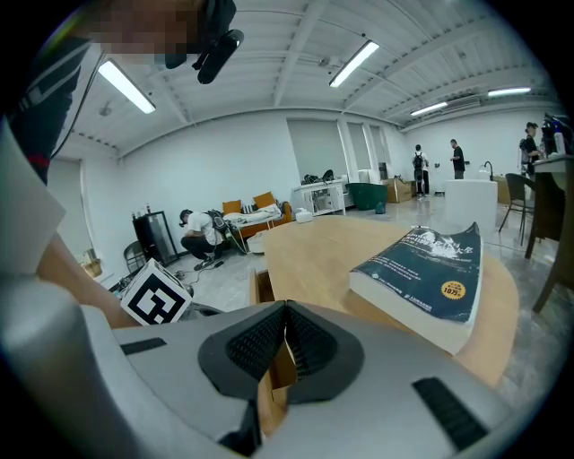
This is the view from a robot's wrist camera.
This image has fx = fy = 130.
depth of pixel (176,198)
Use m.

2.29 m

Would you say pixel (291,186) lies more than 1 m from where the camera is? Reply YES or NO.

YES

Pixel (265,216) — depth, in m?

1.50 m

What distance is pixel (359,142) from the camera at, in m?

3.34 m

Which is farther from the spot the photo was taken from, pixel (373,125) or pixel (199,119)?

Pixel (373,125)

What is the depth value of pixel (178,153), in m?

2.12 m

